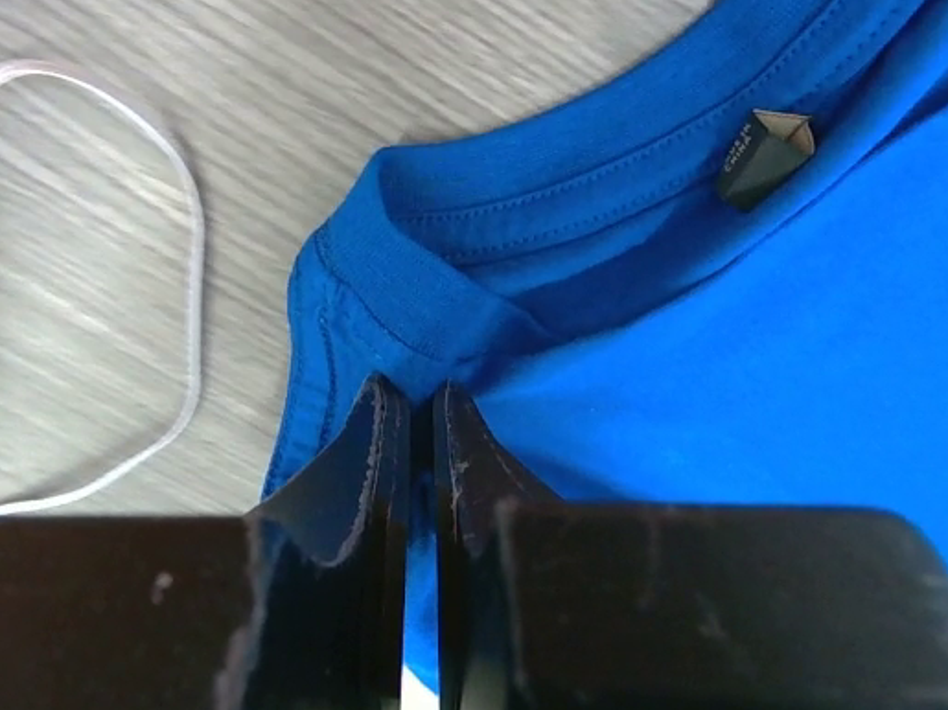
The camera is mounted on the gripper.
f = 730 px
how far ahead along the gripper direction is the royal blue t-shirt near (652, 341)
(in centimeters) 0.8 centimeters
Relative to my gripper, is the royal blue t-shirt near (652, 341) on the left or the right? right
